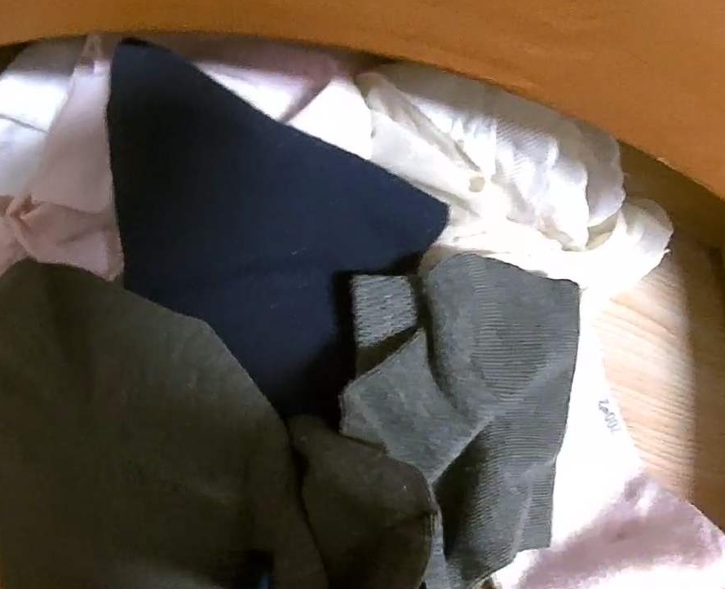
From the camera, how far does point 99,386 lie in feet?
0.388

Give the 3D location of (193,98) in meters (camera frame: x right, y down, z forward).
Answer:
(-0.039, -0.050, 0.111)

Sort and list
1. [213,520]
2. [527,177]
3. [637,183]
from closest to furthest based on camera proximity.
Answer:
[213,520]
[527,177]
[637,183]

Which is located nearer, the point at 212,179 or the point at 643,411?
the point at 212,179

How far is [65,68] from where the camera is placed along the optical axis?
0.456 ft

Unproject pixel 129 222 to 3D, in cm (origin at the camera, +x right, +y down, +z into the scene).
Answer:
(-6.0, -2.2, 12.1)

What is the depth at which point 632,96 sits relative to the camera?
3.38 inches

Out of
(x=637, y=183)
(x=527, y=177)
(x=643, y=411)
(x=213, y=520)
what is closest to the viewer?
(x=213, y=520)

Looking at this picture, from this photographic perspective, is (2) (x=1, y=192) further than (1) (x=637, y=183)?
No

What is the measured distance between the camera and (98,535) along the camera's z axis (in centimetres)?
11.0

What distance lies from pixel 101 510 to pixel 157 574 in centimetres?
2.4

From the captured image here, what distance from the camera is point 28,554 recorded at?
0.106 metres

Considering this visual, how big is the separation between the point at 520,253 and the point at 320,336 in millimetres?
67

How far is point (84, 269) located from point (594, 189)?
0.154 meters

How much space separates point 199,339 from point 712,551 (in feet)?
0.573

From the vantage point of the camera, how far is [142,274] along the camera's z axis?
0.412 feet

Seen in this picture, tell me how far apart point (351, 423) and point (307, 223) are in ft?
0.171

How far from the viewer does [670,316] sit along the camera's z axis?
0.679 feet

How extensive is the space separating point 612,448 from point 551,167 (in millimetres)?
98

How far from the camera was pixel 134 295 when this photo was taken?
125 mm

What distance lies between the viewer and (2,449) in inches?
4.44

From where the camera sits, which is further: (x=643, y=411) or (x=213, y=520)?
(x=643, y=411)

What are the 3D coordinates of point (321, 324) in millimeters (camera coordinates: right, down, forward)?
(-11, 8, 134)
